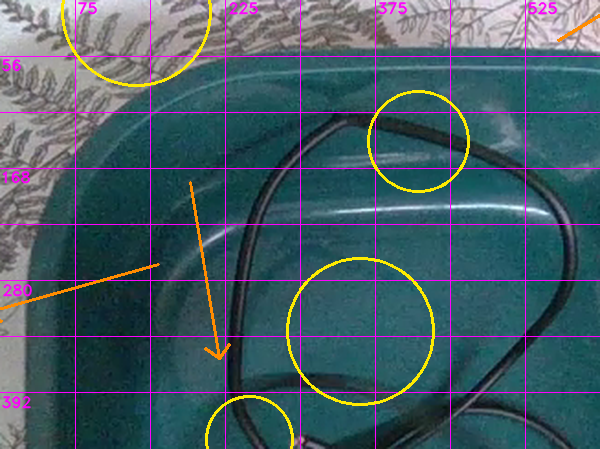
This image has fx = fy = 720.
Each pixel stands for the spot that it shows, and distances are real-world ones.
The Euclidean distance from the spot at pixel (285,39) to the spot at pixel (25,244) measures 10 cm.
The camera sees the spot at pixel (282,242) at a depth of 20 cm.
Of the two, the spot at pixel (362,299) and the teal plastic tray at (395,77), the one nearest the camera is the teal plastic tray at (395,77).
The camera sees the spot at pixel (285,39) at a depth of 23 cm.
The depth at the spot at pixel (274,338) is 20 cm.
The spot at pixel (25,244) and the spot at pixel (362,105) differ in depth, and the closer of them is the spot at pixel (362,105).
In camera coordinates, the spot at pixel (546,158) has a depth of 19 cm.
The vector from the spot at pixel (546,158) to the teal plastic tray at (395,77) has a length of 6 cm.
